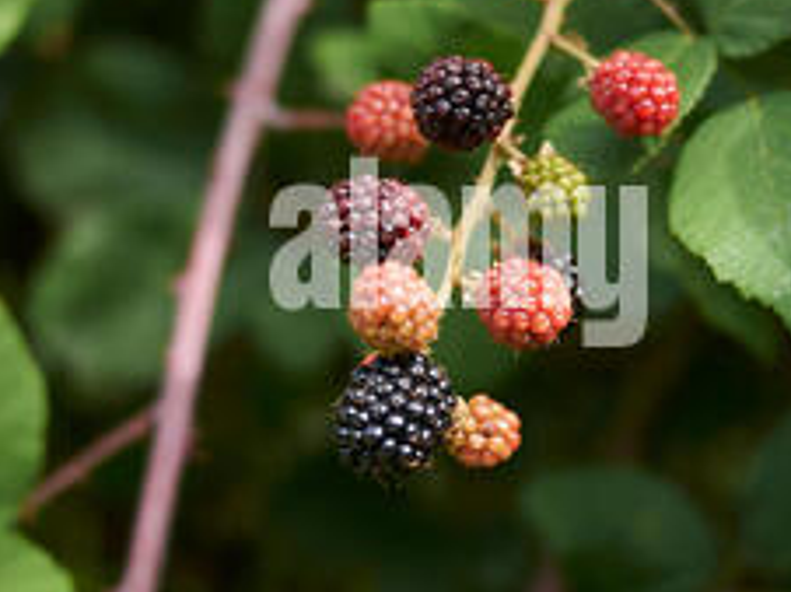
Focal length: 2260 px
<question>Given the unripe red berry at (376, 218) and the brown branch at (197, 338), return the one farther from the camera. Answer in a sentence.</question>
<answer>Between the unripe red berry at (376, 218) and the brown branch at (197, 338), the one lying at greater depth is the brown branch.</answer>
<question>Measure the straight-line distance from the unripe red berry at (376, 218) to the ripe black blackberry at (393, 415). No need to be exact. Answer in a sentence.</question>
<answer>Between the unripe red berry at (376, 218) and the ripe black blackberry at (393, 415), the distance is 29 millimetres.</answer>
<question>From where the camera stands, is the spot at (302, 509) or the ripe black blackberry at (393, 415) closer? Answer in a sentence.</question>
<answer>Comparing the spot at (302, 509) with the ripe black blackberry at (393, 415), the nearer to the camera is the ripe black blackberry at (393, 415).</answer>
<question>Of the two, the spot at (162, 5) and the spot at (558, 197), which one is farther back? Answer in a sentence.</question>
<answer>Comparing the spot at (558, 197) and the spot at (162, 5), the more distant object is the spot at (162, 5).</answer>
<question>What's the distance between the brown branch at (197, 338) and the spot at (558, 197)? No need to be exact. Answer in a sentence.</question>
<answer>A straight line from the brown branch at (197, 338) to the spot at (558, 197) would be 94 millimetres long.</answer>
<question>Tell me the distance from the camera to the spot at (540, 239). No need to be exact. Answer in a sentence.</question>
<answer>The spot at (540, 239) lies at roughly 340 millimetres from the camera.</answer>
